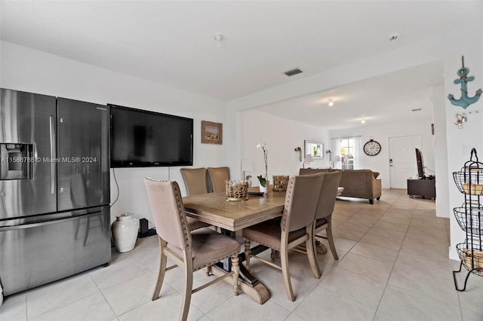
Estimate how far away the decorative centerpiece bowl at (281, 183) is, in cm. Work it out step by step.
Edges: (272, 179), (289, 179)
Actual size ≈ 20.3 cm
Size in the image = 289 - 272 = 17 px
Focal length ≈ 210 px
Depth = focal length × actual size / size in the image = 210 × 20.3 / 17 = 250.8 cm
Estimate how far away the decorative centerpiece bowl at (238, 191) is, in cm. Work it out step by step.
Edges: (225, 190), (247, 190)
Actual size ≈ 21.2 cm
Size in the image = 247 - 225 = 22 px
Depth = focal length × actual size / size in the image = 210 × 21.2 / 22 = 202.4 cm
